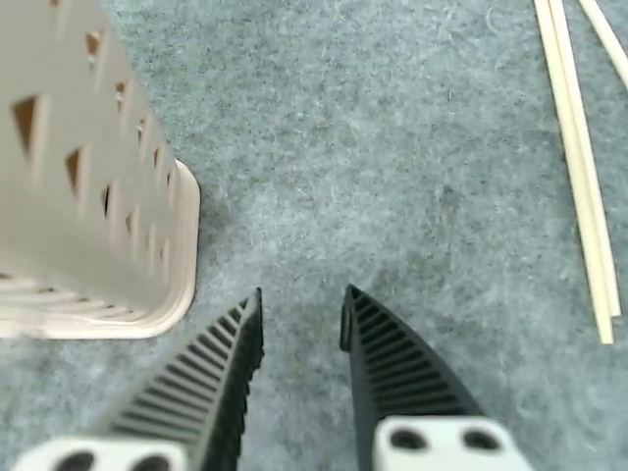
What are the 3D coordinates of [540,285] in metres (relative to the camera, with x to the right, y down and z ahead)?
(0.086, 0.018, 0.167)

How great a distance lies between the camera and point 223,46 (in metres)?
0.192

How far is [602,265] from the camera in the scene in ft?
0.548

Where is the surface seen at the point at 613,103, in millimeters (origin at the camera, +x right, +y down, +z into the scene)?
(124, -55, 182)

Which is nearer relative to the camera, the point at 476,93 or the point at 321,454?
the point at 321,454

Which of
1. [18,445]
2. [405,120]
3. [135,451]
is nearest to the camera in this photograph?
[135,451]

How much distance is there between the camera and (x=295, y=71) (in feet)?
0.623

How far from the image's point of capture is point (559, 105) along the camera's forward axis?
185 millimetres

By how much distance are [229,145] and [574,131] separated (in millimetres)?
141

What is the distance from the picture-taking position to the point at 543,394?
6.20 inches

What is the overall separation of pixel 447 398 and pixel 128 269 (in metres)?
0.082

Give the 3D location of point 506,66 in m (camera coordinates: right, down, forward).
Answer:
(0.083, -0.074, 0.190)

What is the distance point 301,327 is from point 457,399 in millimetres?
77

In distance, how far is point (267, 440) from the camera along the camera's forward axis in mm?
151

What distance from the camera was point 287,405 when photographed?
15.4cm

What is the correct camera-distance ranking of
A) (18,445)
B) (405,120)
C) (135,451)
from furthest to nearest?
(405,120)
(18,445)
(135,451)

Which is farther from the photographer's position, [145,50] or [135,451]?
[145,50]

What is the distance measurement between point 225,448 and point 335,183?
0.372 ft

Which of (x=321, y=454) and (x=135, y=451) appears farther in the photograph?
(x=321, y=454)

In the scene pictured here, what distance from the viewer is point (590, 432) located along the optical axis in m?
0.154

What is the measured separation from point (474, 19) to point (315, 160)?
0.321 feet

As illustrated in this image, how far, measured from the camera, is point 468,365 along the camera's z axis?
16.0 centimetres

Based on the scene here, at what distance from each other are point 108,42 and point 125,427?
3.13 inches
